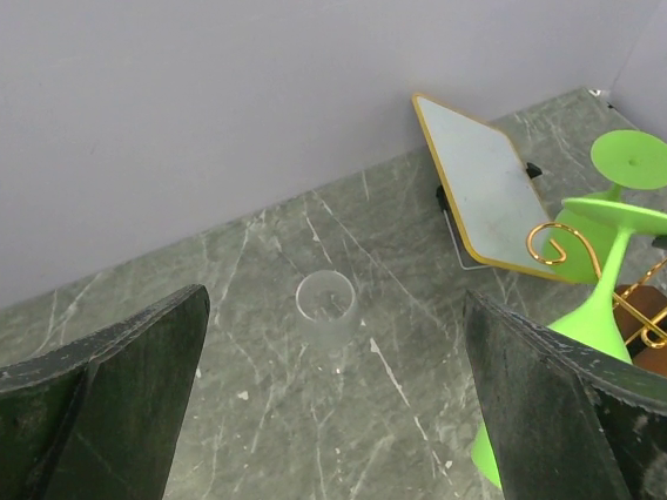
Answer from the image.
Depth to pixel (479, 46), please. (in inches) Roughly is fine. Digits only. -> 26
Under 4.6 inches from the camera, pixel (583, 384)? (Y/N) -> Y.
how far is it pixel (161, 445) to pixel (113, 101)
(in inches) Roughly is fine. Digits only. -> 19
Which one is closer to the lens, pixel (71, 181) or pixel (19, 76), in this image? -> pixel (19, 76)
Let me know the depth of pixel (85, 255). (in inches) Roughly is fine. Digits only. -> 26
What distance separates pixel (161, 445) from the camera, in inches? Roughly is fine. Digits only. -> 4
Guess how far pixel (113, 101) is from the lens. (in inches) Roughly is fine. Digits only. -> 20
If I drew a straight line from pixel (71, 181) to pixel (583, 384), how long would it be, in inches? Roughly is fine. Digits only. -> 24
